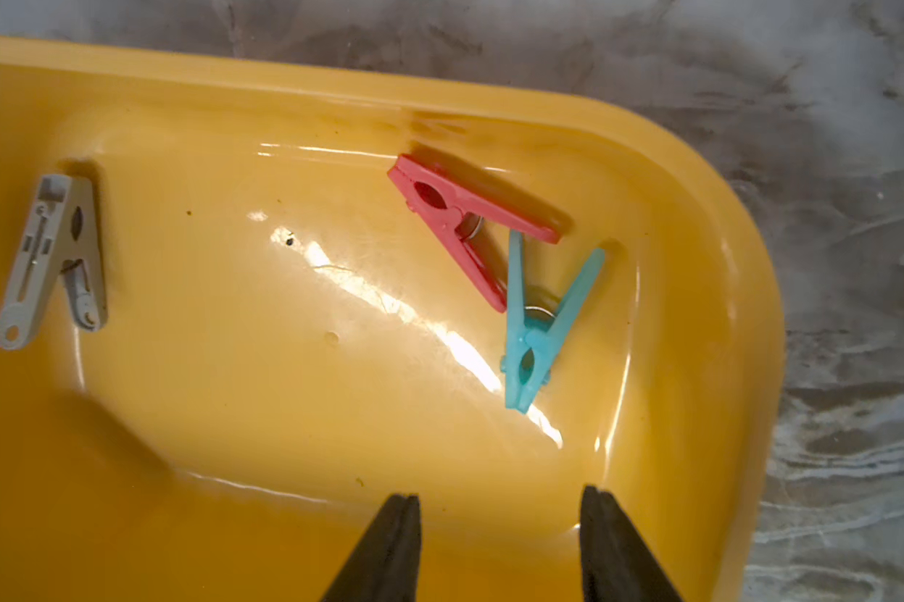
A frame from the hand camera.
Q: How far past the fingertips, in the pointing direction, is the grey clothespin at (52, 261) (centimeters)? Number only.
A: 8.0
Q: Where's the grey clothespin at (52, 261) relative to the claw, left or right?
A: left
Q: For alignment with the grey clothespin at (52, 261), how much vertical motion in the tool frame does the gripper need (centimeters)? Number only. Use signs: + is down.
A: -0.9
